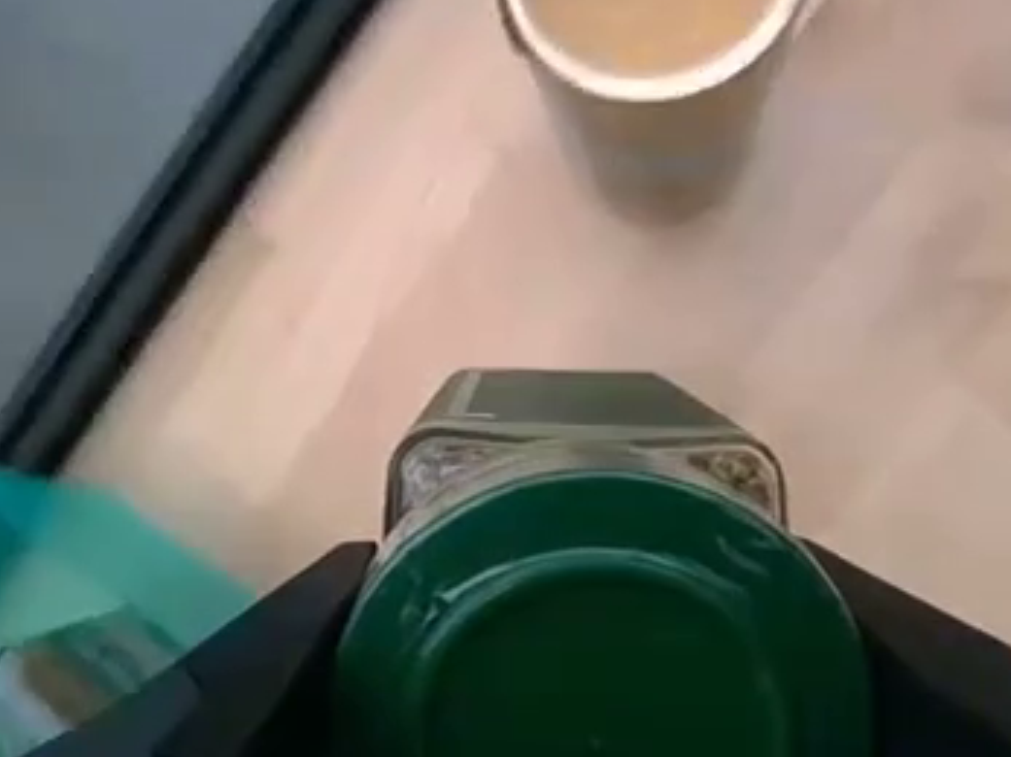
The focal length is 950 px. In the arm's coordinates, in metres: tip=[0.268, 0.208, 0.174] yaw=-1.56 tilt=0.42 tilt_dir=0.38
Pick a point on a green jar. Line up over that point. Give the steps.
Green jar: pixel (604, 694)
Going straight down, the gripper lands at: (560, 598)
Error right in the image ≈ 0.006 m
Error up in the image ≈ -0.004 m
Image right, in the arm's axes = (cos(yaw), sin(yaw)) = (cos(-1.56), sin(-1.56)) = (0.011, -1.000)
Image up, in the arm's axes = (-sin(yaw), cos(yaw)) = (1.000, 0.011)
Move = error right × image right + error up × image up = 0.006 × (0.011, -1.000) + (-0.004) × (1.000, 0.011) = (-0.004, -0.006) m
Goal = tip + move = (0.268, 0.208) + (-0.004, -0.006) = (0.264, 0.202) m
Distance to move = √((-0.004)² + (-0.006)²) = 0.007 m
Lined up to begin with (within 0.02 m)? 0.007 < 0.02, so yes
